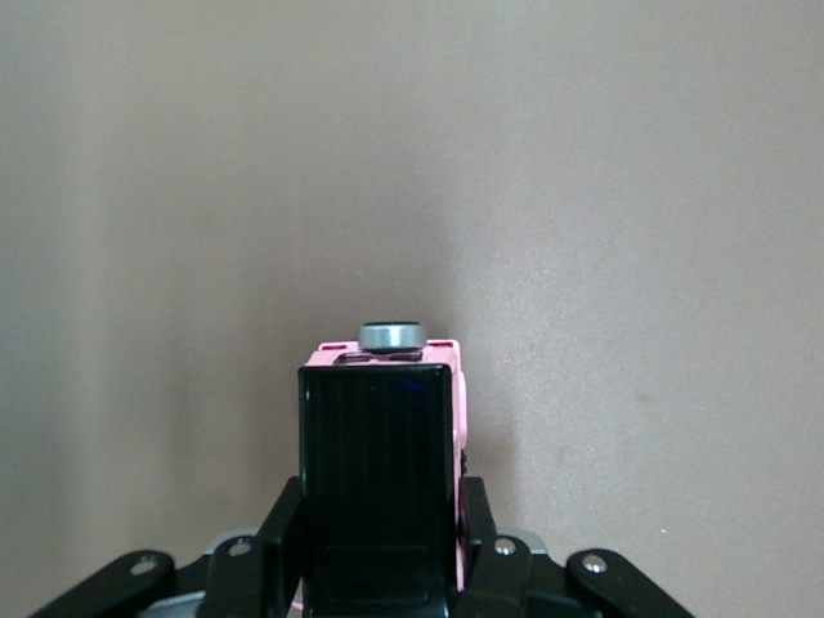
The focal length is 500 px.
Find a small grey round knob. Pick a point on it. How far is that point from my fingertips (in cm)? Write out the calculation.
Where the fingertips would meet: at (384, 503), depth ≈ 16.4 cm
Small grey round knob: at (379, 335), depth ≈ 13.7 cm
Forward = object depth - fingertip depth = 13.7 - 16.4 = -2.7 cm
Right of the fingertips ≈ 0.0 cm
Down from the fingertips ≈ -5.7 cm
Distance = √(forward² + right² + down²) = √((-2.7)² + 0.0² + (-5.7)²) = 6.3 cm
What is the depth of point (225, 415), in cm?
18.1
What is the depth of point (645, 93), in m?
0.179
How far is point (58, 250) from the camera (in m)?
0.185
